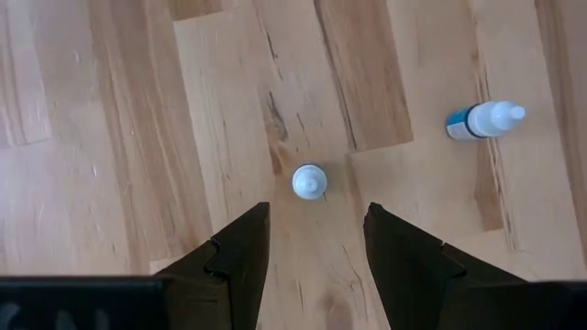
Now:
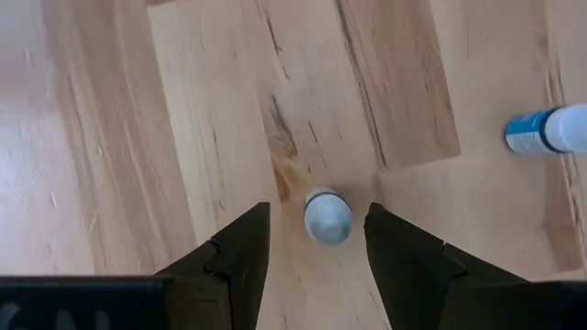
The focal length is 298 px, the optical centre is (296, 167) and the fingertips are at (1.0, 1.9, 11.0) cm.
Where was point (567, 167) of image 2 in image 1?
[492, 149]
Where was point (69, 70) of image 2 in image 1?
[110, 68]
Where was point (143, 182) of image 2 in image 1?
[166, 158]
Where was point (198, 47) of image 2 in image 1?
[212, 54]
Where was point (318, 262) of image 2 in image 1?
[302, 220]
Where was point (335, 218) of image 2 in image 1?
[316, 183]
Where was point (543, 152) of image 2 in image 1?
[470, 138]
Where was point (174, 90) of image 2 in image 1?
[193, 88]
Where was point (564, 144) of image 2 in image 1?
[480, 132]
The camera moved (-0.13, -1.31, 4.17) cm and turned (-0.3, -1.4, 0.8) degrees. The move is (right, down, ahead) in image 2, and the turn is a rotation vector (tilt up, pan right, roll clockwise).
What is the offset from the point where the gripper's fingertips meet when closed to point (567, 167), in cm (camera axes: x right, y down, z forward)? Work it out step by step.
Same point in image 1: (492, 149)
Lens distortion: small
With the camera's turn undone = (492, 149) rotated by (0.3, 1.4, -0.8) degrees = (502, 144)
Disparity in x = 502 - 567 = -65 px
Pixels from centre = 502 - 296 = 206 px
Depth = (focal length * move right - pixels from centre * move ahead) / disparity = (298 * (-0.13) - 206 * 4.17) / (-65) = (-38.74 - 859.02) / (-65) = -897.76 / (-65) = 13.8 cm
Right of the camera ≈ 12.7 cm
Down from the camera ≈ 0.0 cm
Offset = (right, down, depth) - fingertips = (12.7, 0.0, 13.8) - (1.0, 1.9, 11.0) = (11.7, -1.9, 2.8) cm
Between the fingers? no
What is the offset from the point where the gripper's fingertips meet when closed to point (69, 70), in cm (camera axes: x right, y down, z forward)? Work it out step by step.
Same point in image 1: (110, 68)
Lens distortion: small
With the camera's turn undone = (110, 68) rotated by (0.3, 1.4, -0.8) degrees = (118, 70)
Disparity in x = 118 - 69 = 49 px
Pixels from centre = 118 - 296 = -178 px
Depth = (focal length * move right - pixels from centre * move ahead) / disparity = (298 * (-0.13) - (-178) * 4.17) / 49 = (-38.74 - (-742.26)) / 49 = 703.52 / 49 = 14.4 cm
Right of the camera ≈ -11.1 cm
Down from the camera ≈ -4.8 cm
Offset = (right, down, depth) - fingertips = (-11.1, -4.8, 14.4) - (1.0, 1.9, 11.0) = (-12.1, -6.7, 3.4) cm
Between the fingers? no
